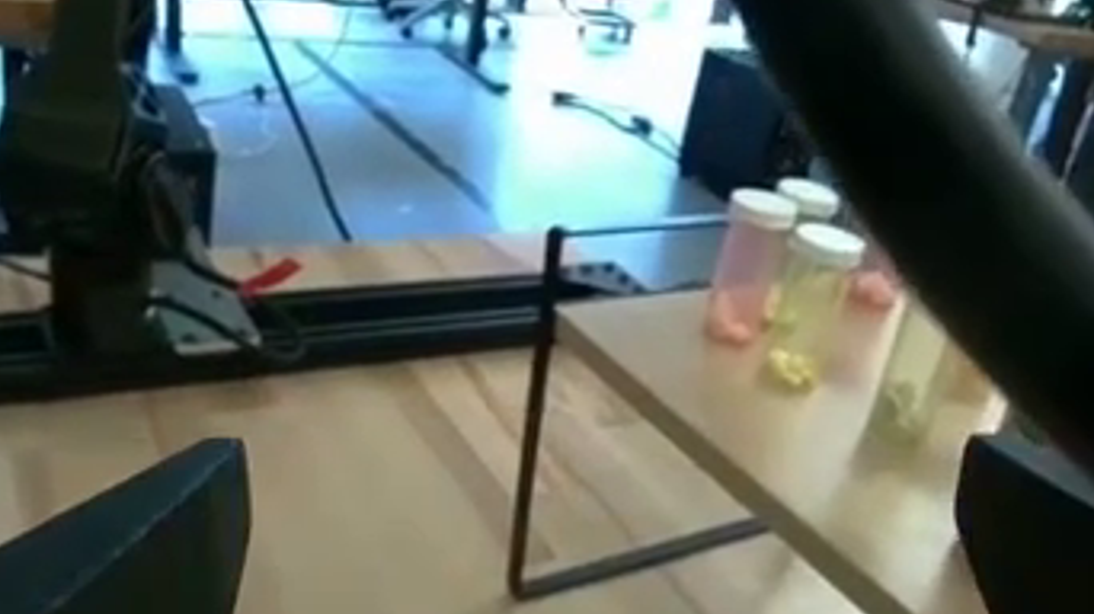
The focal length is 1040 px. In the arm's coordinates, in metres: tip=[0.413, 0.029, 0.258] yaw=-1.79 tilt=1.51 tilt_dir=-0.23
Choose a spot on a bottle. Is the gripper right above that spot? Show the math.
Bottle: pixel (826, 254)
Going straight down, the gripper lands: below the picture
Error right in the picture ~ 0.110 m
Error up in the picture ~ 0.270 m
Picture right, in the arm's axes = (cos(yaw), sin(yaw)) = (cos(-1.79), sin(-1.79)) = (-0.217, -0.976)
Picture up, in the arm's axes = (-sin(yaw), cos(yaw)) = (0.976, -0.217)
Move = error right * picture right + error up * picture up = 0.110 * (-0.217, -0.976) + 0.270 * (0.976, -0.217) = (0.240, -0.166) m
Goal = tip + move = (0.413, 0.029) + (0.240, -0.166) = (0.653, -0.137) m
Distance to move = sqrt(0.240**2 + (-0.166)**2) = 0.292 m
Lined up (within 0.02 m)? 0.292 >= 0.02, so no
